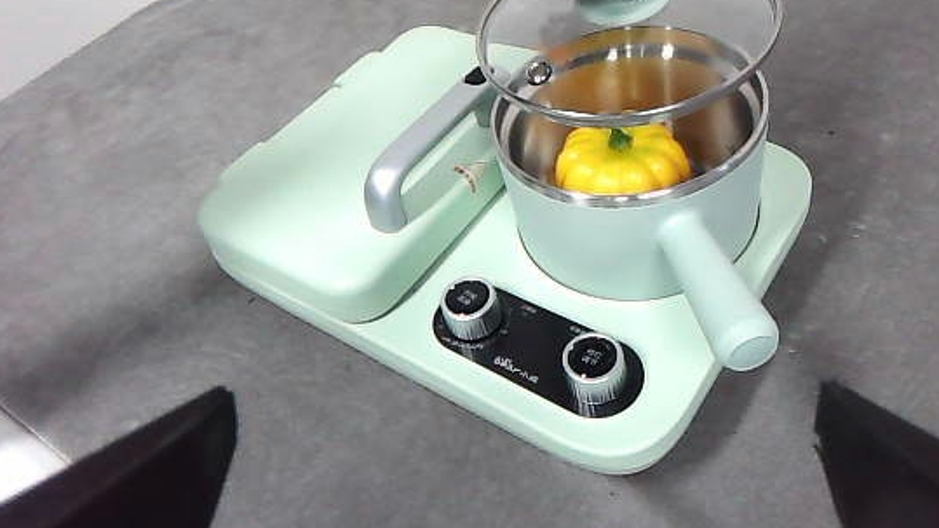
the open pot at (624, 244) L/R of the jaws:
right
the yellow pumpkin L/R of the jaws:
right
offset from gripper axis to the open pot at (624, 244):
right 54 mm; down 93 mm
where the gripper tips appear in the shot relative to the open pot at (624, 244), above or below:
below
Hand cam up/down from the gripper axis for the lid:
up
